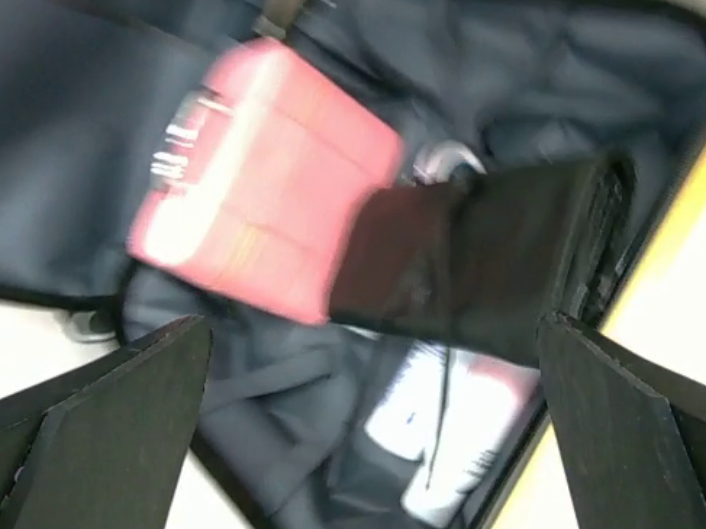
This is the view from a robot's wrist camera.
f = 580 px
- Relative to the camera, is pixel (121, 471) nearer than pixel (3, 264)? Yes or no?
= Yes.
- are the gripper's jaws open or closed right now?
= they're open
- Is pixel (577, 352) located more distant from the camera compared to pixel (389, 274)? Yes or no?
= No.
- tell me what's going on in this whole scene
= the camera looks down into a dark navy fabric bag holding a pinkish-red case-like item, a black folded item and a couple of whitish items. two dark gripper fingers come in from the lower left and right, and there's a pale surface with a yellow strip off to the right.
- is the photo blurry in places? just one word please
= yes
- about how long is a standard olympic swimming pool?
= an olympic swimming pool is 50 metres long.
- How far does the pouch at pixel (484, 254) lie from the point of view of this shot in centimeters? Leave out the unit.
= 32.4
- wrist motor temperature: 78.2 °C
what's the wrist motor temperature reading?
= the wrist motor is reading 78.2 °c.
